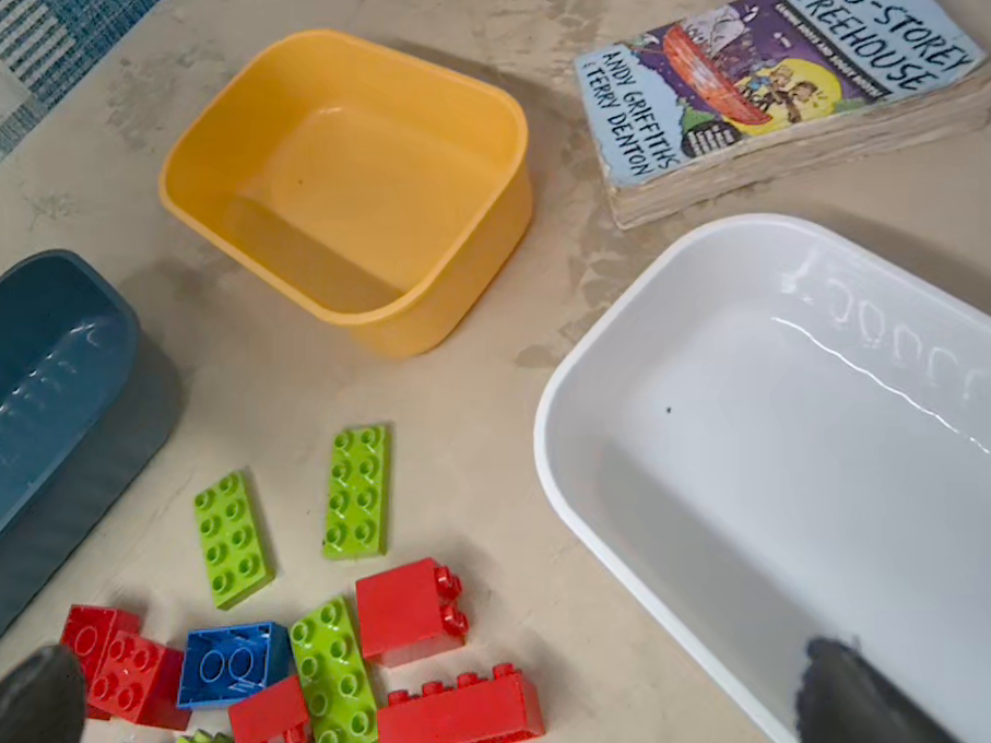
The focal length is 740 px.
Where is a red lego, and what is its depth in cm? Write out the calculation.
Pixel: (487, 711)
Endpoints: (379, 735), (536, 696)
Apparent size = √((536 - 379)² + (735 - 696)²) = 162 px
Real size ≈ 6.9 cm
Depth = focal length × real size / apparent size = 740 × 6.9 / 162 = 31.5 cm
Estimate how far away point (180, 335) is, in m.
0.514
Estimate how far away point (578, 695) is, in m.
0.324
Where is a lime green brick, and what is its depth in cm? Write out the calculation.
Pixel: (232, 547)
Endpoints: (213, 486), (246, 597)
Apparent size = √((246 - 213)² + (597 - 486)²) = 116 px
Real size ≈ 6.5 cm
Depth = focal length × real size / apparent size = 740 × 6.5 / 116 = 41.5 cm
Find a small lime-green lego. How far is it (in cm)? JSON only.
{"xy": [327, 644], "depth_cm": 36.2}
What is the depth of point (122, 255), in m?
0.579
